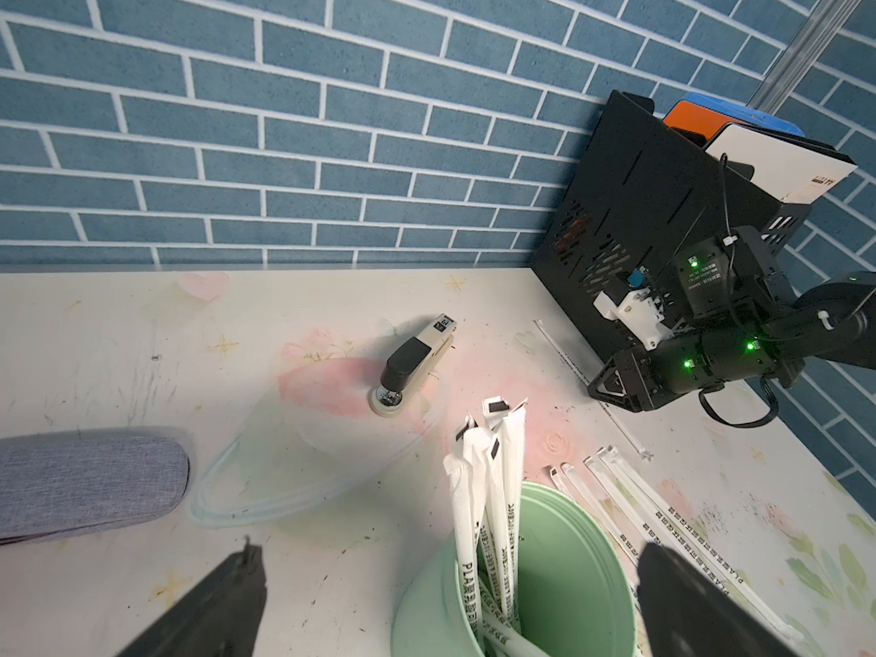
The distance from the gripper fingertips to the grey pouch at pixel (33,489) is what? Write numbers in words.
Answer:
Thirteen inches.
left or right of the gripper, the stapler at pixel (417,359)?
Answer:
Left.
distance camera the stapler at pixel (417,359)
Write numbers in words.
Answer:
Sixteen inches.
